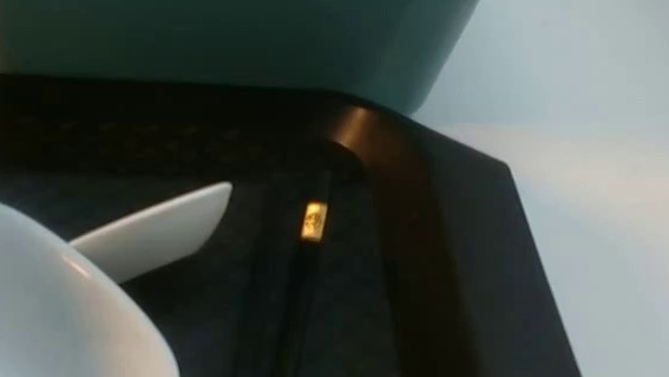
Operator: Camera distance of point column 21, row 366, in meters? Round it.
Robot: 0.29
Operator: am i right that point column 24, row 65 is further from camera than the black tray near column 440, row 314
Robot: yes
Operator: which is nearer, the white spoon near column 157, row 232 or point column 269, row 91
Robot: white spoon near column 157, row 232
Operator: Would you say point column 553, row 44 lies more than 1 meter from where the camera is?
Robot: no
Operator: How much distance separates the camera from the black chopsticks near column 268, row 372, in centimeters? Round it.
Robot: 31
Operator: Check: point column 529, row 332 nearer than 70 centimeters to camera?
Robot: yes
